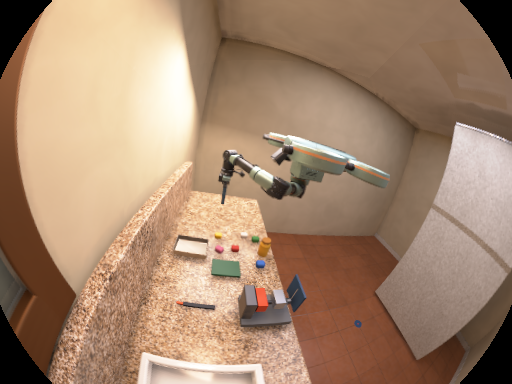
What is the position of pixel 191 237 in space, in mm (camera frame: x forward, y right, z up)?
(874, -361, -255)

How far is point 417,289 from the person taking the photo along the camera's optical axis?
1.052 metres

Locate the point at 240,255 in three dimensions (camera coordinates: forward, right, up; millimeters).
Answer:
(884, -86, -351)

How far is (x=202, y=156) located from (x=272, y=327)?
6.623ft

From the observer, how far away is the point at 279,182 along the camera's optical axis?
68.1cm

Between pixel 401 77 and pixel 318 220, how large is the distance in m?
2.541

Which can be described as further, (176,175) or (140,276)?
(176,175)

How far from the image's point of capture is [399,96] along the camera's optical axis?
5.031ft

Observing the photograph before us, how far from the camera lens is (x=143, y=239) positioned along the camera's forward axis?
53.1 cm

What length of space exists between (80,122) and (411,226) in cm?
422.1

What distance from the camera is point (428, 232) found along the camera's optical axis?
1.139 meters

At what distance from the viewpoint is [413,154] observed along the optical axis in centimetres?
239.3

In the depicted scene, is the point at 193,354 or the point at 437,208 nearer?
the point at 193,354

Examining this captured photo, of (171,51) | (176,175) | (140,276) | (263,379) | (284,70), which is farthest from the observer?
(284,70)

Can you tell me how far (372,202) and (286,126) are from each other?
7.678ft

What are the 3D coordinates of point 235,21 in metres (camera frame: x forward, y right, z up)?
(1.082, -0.210, 1.745)

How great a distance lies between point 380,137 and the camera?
7.474ft

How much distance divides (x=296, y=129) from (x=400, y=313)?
2.820 m

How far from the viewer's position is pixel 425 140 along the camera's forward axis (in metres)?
2.056

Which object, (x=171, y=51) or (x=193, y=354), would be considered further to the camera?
(x=171, y=51)

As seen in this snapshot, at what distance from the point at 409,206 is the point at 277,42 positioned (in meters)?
3.709

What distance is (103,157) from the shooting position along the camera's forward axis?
0.369 meters

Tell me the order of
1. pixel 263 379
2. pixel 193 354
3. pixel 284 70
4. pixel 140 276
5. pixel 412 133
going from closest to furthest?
pixel 263 379, pixel 193 354, pixel 140 276, pixel 284 70, pixel 412 133
